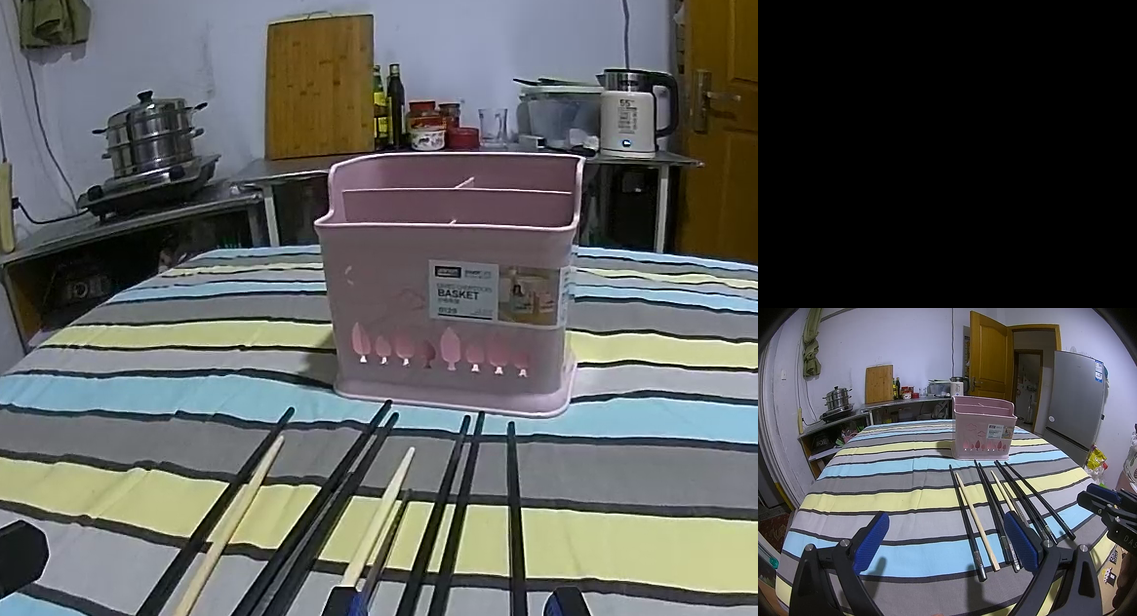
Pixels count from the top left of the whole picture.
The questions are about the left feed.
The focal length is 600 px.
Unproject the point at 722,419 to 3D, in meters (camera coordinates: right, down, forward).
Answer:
(0.194, 0.056, 0.297)

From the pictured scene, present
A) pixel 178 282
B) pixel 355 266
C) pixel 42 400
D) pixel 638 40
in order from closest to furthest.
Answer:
pixel 355 266
pixel 42 400
pixel 178 282
pixel 638 40

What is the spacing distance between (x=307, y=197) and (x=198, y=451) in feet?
4.66

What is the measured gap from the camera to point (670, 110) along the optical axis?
4.524ft

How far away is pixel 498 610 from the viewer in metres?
0.20

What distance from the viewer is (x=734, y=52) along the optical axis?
4.592 feet

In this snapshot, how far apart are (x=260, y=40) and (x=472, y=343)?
5.419 ft

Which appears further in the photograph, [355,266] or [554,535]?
[355,266]

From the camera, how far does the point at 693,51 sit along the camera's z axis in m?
1.41

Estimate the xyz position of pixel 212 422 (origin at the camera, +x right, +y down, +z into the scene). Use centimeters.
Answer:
(-10.3, 6.7, 35.6)

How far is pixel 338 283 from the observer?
35.2 centimetres

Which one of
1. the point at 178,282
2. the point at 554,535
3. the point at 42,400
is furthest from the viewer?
the point at 178,282

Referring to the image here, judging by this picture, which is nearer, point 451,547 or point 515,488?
point 451,547

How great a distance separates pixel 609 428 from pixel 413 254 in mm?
142

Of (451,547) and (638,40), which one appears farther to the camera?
(638,40)

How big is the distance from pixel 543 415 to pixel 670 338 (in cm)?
14.8

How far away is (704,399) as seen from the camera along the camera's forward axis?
318 millimetres

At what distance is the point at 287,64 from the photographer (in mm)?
1686

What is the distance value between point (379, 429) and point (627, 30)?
1.88m

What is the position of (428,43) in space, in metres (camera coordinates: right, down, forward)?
(0.126, -0.819, 1.710)

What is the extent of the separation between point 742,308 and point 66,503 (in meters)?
0.52

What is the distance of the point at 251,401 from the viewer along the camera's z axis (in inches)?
14.69

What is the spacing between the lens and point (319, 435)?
0.33 m
